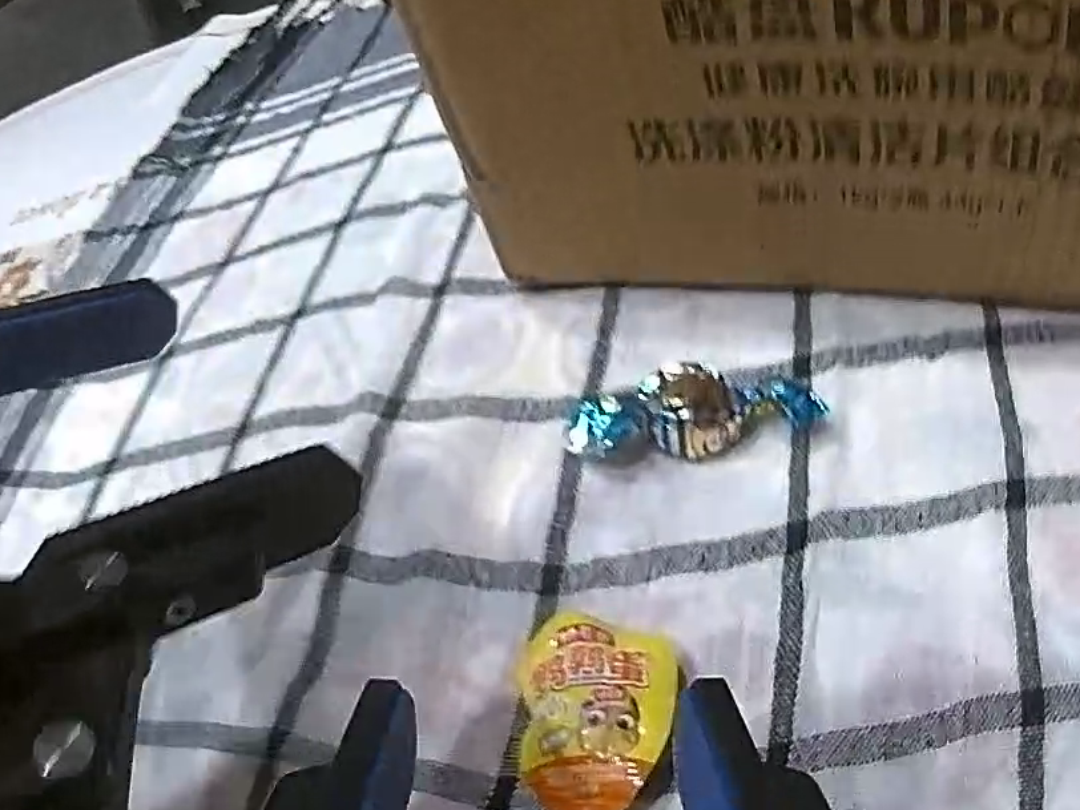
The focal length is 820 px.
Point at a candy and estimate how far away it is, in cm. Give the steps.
Position in the image: (690, 412)
Edges: (574, 408), (827, 415)
Span in pixels = sqrt((827 - 574)^2 + (415 - 408)^2) = 253 px
Real span: about 6.3 cm
Depth = focal length * real span / span in pixels = 820 * 6.3 / 253 = 20.4 cm
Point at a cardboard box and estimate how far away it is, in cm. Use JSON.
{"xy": [838, 4], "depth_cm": 14.6}
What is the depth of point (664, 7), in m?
0.16
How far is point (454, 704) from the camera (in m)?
0.18
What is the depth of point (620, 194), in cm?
21.1
